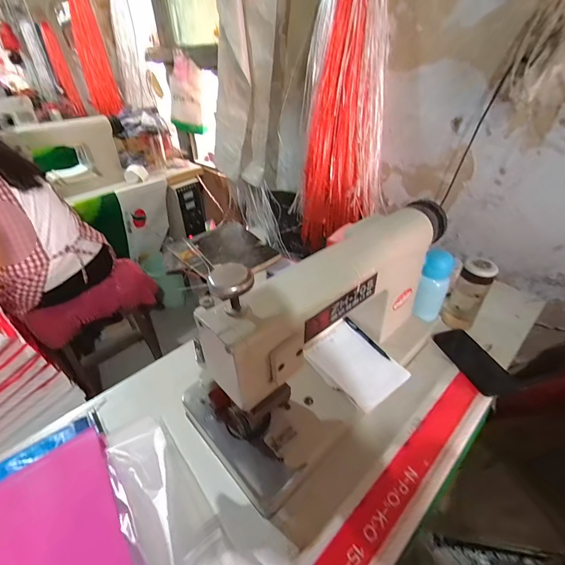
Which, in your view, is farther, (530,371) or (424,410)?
(530,371)

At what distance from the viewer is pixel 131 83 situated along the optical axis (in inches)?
75.45

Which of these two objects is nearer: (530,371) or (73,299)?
(530,371)

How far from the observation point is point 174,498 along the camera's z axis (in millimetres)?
450

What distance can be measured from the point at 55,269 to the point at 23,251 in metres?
0.102

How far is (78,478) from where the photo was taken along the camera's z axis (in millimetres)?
499

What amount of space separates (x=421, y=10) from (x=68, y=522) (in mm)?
1317

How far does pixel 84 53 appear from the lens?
2.055m

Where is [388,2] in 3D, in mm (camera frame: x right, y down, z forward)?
(289, -767, 865)

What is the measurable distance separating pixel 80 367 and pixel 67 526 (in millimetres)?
887

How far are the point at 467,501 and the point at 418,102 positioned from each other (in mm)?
1191

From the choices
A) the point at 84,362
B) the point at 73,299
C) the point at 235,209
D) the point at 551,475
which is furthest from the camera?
the point at 235,209

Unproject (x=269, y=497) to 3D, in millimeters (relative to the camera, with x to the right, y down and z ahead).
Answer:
(-18, 304, 446)

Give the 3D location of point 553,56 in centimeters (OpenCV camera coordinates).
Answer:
(58.6, -48.7, 68.3)

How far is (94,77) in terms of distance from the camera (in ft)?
6.815

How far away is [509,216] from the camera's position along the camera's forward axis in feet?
2.843

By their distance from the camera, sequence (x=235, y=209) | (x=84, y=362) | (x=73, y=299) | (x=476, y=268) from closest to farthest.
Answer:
(x=476, y=268) → (x=73, y=299) → (x=84, y=362) → (x=235, y=209)

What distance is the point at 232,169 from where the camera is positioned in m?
1.571

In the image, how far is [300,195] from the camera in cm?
114.8

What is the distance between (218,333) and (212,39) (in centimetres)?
171.2

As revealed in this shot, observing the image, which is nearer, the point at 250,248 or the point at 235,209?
the point at 250,248

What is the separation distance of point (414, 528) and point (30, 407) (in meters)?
1.227

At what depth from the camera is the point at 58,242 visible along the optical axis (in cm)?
100.5
